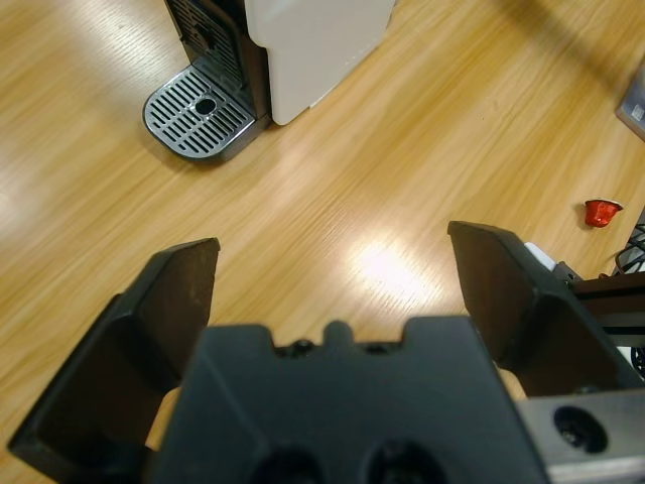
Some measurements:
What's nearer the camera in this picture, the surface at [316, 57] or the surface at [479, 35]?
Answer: surface at [316, 57]
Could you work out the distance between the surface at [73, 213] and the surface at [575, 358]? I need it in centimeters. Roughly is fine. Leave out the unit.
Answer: 35
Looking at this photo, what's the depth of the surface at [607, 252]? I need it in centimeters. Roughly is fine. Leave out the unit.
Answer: 35
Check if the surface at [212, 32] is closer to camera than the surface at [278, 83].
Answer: Yes.
